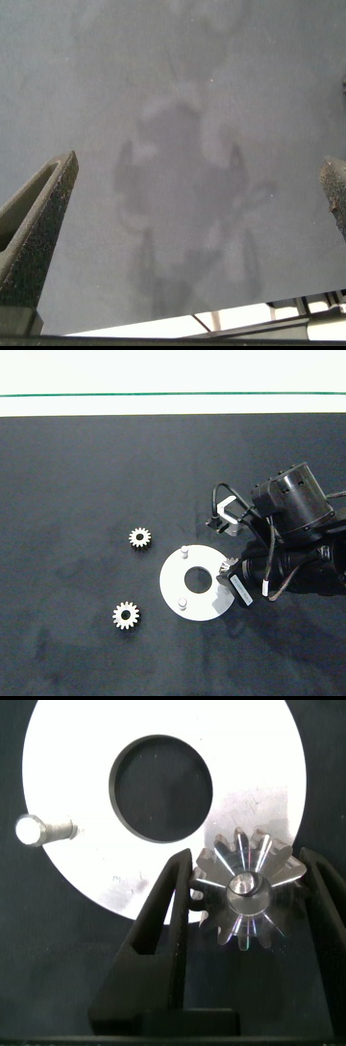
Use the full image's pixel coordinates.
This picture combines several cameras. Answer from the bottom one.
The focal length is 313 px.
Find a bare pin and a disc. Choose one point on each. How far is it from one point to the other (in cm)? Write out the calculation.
Bare pin: at (31, 829), depth ≈ 12.8 cm
Disc: at (77, 758), depth ≈ 14.6 cm
Offset across the image ≈ 3.8 cm
Depth offset = 14.6 - 12.8 = 1.8 cm
Total distance = √(offset across the image² + depth offset²) = √(3.8² + 1.8²) = 4.2 cm
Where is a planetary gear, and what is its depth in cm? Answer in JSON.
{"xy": [245, 892], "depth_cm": 10.2}
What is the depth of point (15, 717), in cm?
15.1
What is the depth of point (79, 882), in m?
0.162
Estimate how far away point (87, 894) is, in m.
0.164
